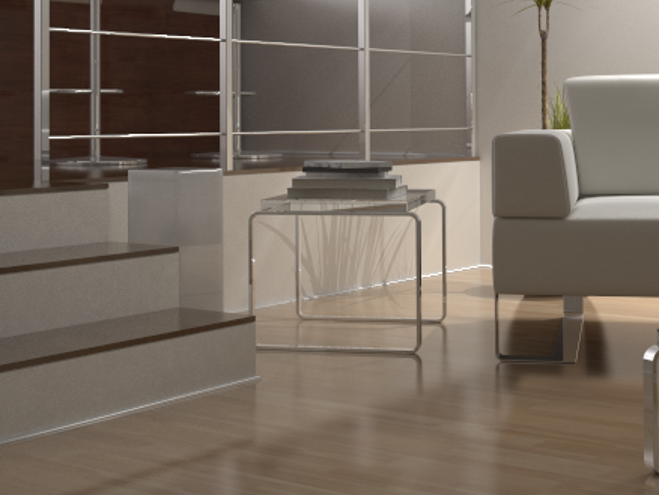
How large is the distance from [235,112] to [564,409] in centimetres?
296

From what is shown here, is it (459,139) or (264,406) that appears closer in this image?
(264,406)

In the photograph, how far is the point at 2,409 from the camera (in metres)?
2.60

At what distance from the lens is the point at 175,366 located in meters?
2.98

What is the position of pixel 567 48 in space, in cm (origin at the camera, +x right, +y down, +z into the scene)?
(94, -78, 513)

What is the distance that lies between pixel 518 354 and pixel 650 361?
1185mm

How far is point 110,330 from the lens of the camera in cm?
299

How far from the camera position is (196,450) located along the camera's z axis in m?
2.54

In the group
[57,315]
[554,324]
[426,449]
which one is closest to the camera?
[426,449]

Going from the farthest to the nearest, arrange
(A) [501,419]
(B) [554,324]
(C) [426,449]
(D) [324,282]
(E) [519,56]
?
1. (E) [519,56]
2. (D) [324,282]
3. (B) [554,324]
4. (A) [501,419]
5. (C) [426,449]

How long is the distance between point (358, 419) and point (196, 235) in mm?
1029

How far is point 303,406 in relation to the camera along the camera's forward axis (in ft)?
9.50

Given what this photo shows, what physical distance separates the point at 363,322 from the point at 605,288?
40.5 inches

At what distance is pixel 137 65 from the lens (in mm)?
5606

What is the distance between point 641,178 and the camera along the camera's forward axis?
3717 millimetres

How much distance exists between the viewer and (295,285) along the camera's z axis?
4.50 meters

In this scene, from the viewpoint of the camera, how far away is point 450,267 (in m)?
5.28

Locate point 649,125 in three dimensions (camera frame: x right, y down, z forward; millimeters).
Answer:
(912, -347, 3724)

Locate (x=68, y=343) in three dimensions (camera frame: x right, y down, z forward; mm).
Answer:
(-546, 197, 2820)

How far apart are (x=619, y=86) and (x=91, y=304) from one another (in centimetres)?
166

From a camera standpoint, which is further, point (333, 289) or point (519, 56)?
point (519, 56)

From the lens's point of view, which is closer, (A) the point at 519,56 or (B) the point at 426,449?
(B) the point at 426,449

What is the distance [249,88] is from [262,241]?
195cm
